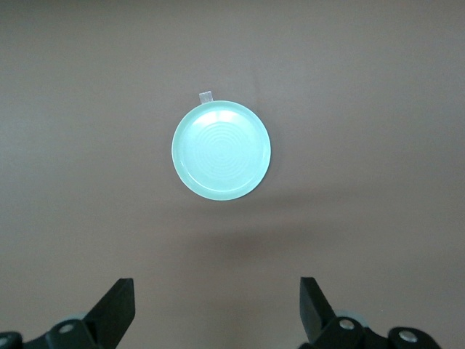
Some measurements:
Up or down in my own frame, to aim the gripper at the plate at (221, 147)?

up

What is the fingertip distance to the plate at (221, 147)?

387 mm

